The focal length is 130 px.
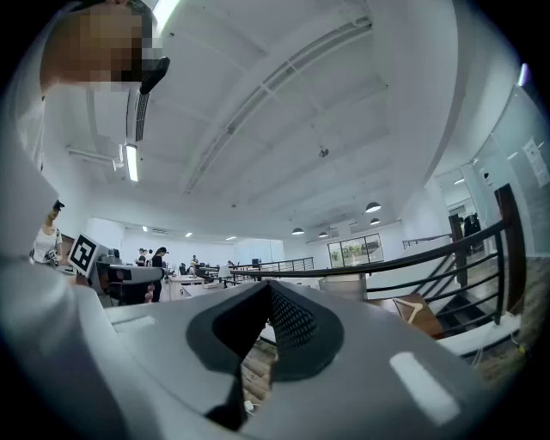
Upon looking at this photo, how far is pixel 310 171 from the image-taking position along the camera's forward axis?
3.897 m

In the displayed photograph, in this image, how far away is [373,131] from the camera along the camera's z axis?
2.367 meters

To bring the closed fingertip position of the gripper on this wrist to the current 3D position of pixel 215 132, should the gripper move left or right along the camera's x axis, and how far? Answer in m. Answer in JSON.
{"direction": "left", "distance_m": 1.107}

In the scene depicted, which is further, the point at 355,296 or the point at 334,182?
the point at 334,182

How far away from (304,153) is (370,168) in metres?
2.533

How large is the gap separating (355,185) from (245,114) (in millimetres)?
4686

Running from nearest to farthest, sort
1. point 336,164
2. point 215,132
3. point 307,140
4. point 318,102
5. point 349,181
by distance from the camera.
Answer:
point 318,102 < point 215,132 < point 307,140 < point 336,164 < point 349,181

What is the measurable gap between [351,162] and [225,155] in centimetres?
367.4

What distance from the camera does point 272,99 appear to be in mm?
1834

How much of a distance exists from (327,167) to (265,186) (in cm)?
219.3

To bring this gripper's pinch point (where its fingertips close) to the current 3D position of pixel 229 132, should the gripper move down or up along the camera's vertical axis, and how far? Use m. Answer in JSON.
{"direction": "up", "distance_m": 1.685}

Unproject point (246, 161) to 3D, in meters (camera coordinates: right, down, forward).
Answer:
(-0.680, -1.516, 3.373)

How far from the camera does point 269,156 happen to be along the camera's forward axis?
3.260 metres

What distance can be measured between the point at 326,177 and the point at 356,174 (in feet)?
3.621

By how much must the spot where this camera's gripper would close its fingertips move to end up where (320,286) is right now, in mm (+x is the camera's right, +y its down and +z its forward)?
(412, 510, 844)

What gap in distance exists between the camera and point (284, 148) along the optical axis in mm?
3012

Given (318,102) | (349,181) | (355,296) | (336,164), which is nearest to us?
(355,296)

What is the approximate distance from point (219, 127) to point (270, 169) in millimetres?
1912

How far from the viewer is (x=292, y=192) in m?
5.040

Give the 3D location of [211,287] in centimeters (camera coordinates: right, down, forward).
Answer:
(-101.9, 120.7, 197.6)

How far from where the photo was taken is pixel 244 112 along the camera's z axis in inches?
73.04

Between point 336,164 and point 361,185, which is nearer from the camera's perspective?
point 336,164

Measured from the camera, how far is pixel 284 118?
223.4 centimetres

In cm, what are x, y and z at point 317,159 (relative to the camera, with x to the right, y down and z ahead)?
(132.1, -165.5, 342.1)

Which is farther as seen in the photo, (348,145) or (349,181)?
(349,181)

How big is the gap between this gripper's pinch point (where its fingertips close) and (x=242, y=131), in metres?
3.057

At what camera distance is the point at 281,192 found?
4986mm
